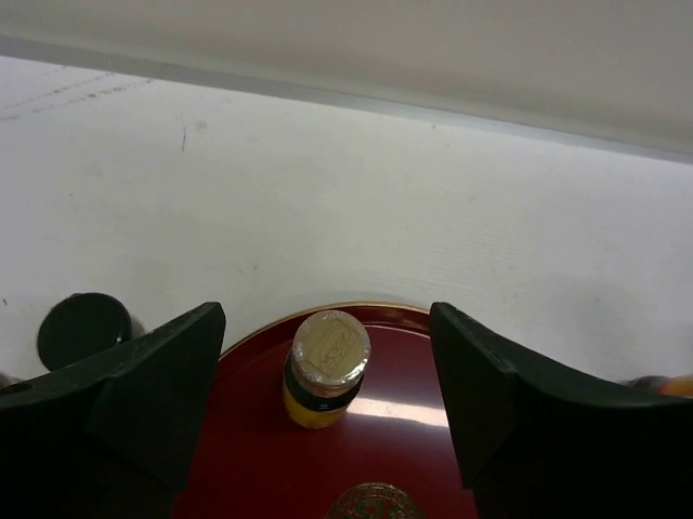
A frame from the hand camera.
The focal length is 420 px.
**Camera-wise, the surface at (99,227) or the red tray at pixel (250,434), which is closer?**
The red tray at pixel (250,434).

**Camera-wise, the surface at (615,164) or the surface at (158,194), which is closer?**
The surface at (158,194).

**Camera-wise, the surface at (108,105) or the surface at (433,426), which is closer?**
The surface at (433,426).

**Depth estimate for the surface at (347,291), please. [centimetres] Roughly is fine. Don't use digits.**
Thirty-three centimetres.

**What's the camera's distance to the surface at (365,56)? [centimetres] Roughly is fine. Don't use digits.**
Thirty-seven centimetres.

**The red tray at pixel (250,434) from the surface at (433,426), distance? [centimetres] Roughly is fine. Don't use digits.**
Twelve centimetres.

